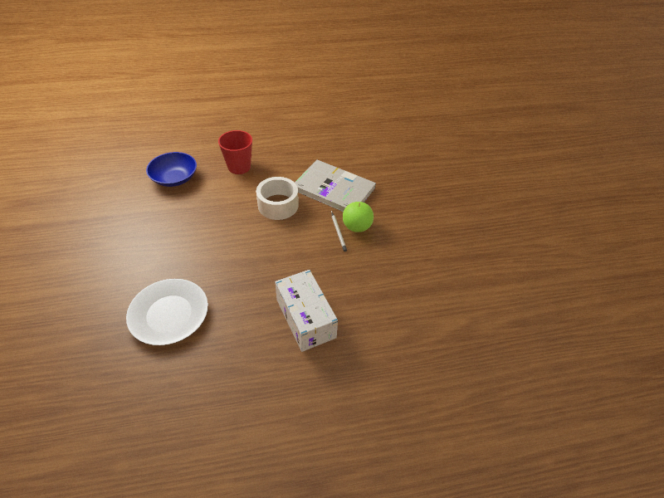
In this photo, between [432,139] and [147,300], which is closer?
[147,300]

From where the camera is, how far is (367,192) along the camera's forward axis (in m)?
1.13

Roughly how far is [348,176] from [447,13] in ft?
3.63

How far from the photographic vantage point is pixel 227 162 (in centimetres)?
115.8

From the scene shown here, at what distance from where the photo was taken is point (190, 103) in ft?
4.55

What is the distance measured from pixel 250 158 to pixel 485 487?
0.86 metres

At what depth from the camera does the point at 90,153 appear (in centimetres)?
121.9

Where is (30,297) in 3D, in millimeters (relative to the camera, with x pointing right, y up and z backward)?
(-594, -96, -923)

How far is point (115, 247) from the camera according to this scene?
1.01 meters

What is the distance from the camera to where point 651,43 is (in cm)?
174.9

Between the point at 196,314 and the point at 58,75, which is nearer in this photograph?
the point at 196,314

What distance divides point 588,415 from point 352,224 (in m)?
0.57

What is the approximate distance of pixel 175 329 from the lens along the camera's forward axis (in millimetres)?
882

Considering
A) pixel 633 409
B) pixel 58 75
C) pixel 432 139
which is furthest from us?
pixel 58 75

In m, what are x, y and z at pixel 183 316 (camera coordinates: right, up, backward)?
(-0.285, -0.130, -0.902)

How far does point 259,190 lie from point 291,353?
403 millimetres

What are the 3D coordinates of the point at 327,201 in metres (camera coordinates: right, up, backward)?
(-0.011, 0.114, -1.116)

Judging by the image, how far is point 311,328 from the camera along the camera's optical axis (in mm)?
825

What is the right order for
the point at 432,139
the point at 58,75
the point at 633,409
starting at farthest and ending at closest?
the point at 58,75 → the point at 432,139 → the point at 633,409

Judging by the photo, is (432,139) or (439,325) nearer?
(439,325)

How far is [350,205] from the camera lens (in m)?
1.04

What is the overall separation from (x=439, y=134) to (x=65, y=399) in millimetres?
1089

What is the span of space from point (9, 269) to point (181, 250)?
34.4 centimetres
